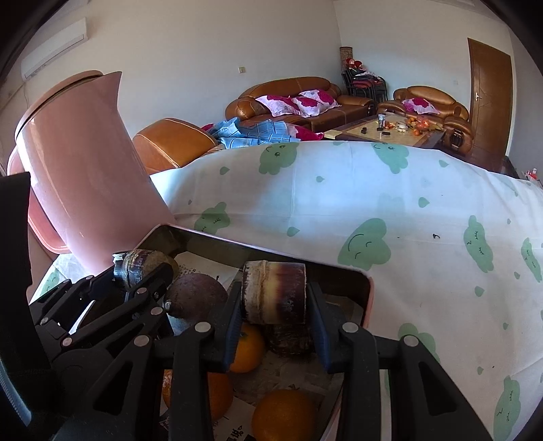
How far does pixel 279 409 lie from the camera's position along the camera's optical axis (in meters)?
0.078

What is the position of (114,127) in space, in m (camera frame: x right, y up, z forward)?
(-0.150, 0.100, 0.134)

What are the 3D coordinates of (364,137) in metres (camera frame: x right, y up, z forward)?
(0.629, 0.672, 1.247)

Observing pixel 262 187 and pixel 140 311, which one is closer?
pixel 140 311

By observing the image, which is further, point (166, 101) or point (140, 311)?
point (166, 101)

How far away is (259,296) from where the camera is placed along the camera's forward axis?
9.7 centimetres

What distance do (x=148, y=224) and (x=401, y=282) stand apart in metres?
0.246

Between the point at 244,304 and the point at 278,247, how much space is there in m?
0.112

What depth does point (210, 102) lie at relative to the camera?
6.551 feet

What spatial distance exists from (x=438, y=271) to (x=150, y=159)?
4.302ft

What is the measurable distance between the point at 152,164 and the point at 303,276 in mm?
1250

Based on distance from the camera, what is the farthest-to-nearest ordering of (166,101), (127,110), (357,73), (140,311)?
(357,73) → (166,101) → (127,110) → (140,311)

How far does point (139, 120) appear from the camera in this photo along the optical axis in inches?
61.83

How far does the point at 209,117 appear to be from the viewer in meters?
2.090

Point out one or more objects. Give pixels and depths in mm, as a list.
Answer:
- purple round fruit (195, 299): 126 mm

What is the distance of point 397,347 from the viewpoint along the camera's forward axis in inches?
2.44

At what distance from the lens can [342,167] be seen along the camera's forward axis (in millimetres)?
210

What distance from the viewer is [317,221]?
21.5 centimetres
